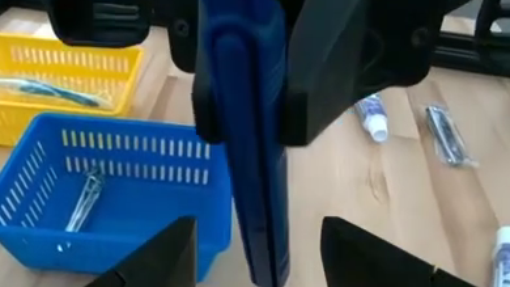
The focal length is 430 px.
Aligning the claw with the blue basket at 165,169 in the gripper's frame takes 5.8 cm left and 6.5 cm down.
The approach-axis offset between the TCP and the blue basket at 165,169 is 22.6 cm.
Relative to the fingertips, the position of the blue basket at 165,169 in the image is higher.
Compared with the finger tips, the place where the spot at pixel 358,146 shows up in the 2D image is higher.
